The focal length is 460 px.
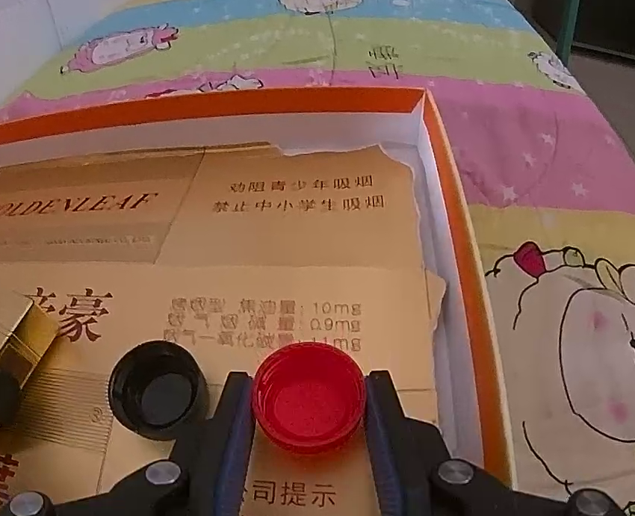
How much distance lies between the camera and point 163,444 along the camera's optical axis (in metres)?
0.127

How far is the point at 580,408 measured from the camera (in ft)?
0.427

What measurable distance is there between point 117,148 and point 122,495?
8.14 inches

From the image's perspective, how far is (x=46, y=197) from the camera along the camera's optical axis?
0.216 meters

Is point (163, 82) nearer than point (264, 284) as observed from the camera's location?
No

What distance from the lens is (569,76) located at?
301mm

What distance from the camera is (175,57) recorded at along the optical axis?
33.9 centimetres

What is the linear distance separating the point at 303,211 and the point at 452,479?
0.439ft

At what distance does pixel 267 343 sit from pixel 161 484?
77mm

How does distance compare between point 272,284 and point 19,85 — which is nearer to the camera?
point 272,284

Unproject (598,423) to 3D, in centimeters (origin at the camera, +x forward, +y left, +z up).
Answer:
(12.5, -9.4, -5.5)

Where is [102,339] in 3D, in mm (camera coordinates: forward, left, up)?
(151, 77, -29)

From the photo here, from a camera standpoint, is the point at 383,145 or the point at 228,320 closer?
the point at 228,320

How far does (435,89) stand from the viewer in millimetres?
275

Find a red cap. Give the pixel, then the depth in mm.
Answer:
[309, 406], 123 mm

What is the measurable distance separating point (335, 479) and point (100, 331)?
98 millimetres

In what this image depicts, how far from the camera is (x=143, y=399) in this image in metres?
0.132

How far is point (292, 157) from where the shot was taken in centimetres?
22.0
